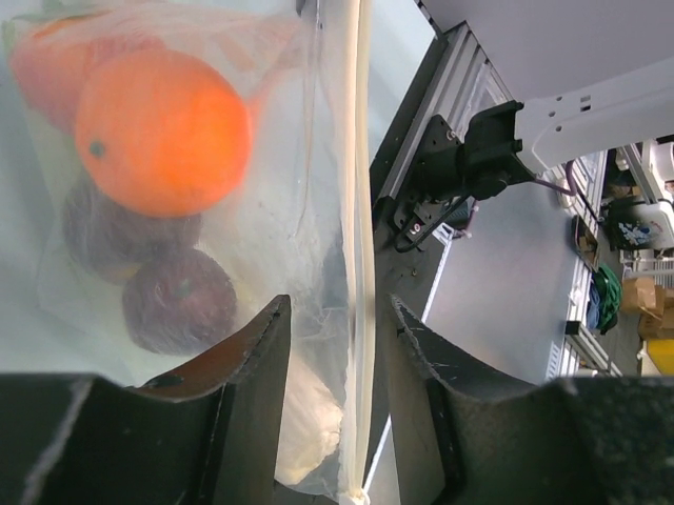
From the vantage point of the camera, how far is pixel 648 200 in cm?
128.8

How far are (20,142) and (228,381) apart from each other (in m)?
0.300

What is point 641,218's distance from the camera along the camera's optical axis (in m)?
3.132

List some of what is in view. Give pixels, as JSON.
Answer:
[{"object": "white zip strip", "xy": [360, 210]}, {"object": "orange ball", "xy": [158, 132]}]

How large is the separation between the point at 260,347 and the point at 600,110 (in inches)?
15.10

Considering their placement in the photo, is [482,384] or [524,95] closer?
[482,384]

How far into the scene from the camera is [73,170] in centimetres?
29.1

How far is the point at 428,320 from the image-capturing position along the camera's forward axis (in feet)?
1.731

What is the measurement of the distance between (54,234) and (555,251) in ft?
2.639

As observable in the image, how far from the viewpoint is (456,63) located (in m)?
0.643

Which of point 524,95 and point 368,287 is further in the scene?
point 524,95

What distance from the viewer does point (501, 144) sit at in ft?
1.395

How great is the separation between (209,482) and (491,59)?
2.627 ft

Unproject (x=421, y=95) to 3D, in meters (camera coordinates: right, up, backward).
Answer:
(0.117, 0.233, -0.594)

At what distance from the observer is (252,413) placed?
82 millimetres

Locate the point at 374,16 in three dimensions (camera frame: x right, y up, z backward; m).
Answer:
(0.044, 0.312, -0.532)

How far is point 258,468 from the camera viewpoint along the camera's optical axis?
0.089m

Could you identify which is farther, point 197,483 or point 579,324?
point 579,324
